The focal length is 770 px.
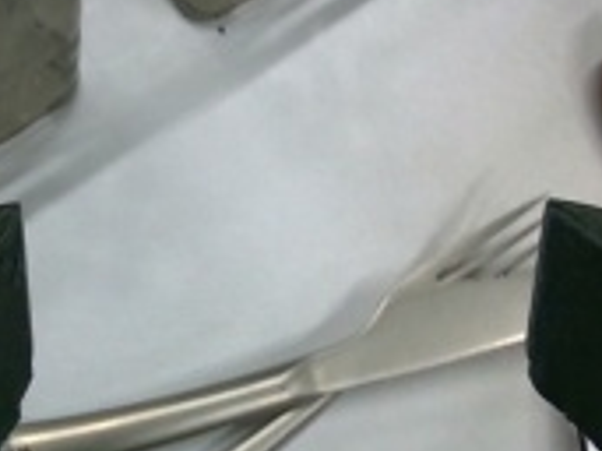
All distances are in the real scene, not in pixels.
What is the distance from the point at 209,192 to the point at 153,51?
0.050 metres

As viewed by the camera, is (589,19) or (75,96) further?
(589,19)

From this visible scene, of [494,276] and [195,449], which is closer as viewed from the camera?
[195,449]

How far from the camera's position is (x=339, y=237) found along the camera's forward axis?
0.763ft

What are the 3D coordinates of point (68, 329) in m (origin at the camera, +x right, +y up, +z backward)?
(-0.063, -0.028, -0.203)

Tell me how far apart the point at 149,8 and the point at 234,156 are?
0.057 m

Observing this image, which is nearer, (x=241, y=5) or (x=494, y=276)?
(x=494, y=276)

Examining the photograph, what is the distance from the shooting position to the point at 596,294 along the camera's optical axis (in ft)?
0.302

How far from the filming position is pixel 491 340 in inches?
8.61

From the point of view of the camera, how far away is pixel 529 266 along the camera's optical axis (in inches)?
9.53

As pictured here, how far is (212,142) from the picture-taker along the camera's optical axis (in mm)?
231

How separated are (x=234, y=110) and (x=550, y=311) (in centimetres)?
15.4

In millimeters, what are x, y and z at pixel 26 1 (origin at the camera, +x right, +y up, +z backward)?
(-60, 49, -161)

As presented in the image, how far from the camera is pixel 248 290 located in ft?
0.720

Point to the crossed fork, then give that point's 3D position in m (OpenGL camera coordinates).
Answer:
(392, 332), at (0.024, -0.029, -0.212)

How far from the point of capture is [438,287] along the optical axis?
0.715 feet

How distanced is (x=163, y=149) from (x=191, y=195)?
17mm

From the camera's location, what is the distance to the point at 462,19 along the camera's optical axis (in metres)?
0.272
